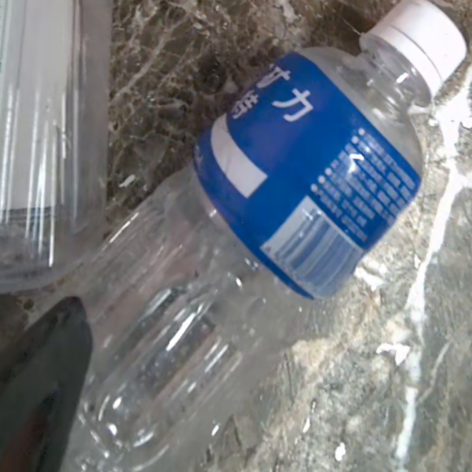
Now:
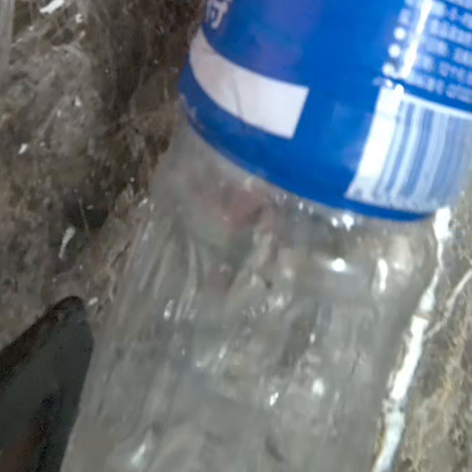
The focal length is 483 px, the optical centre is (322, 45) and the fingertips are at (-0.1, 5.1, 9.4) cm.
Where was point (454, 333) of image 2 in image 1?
[440, 397]
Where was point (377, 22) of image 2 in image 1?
[334, 173]
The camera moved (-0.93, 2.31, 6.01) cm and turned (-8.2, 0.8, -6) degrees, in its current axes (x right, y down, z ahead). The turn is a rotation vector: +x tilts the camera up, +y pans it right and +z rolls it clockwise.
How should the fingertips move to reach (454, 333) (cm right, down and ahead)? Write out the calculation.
Same point in image 1: (440, 397)
Lens distortion: small, but non-square pixels can throw off triangulation
Depth by eye ≈ 14.9 cm
Right of the camera ≈ 4.1 cm
Down from the camera ≈ 8.3 cm
Offset = (right, down, depth) − fingertips = (4.1, 8.3, 14.9) − (-0.1, 5.1, 9.4) = (4.2, 3.2, 5.5) cm
Between the fingers? no
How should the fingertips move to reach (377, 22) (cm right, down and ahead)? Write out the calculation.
Same point in image 1: (334, 173)
Lens distortion: small, but non-square pixels can throw off triangulation
Depth by eye ≈ 7.8 cm
Right of the camera = (x − centre x) × depth ÷ focal length = (377 − 322) × 7.8 ÷ 483 = 0.9 cm
Down from the camera = (y − centre y) × depth ÷ focal length = (22 − 45) × 7.8 ÷ 483 = -0.4 cm
Offset = (right, down, depth) − fingertips = (0.9, -0.4, 7.8) − (-0.1, 5.1, 9.4) = (1.0, -5.5, -1.6) cm
Between the fingers? no
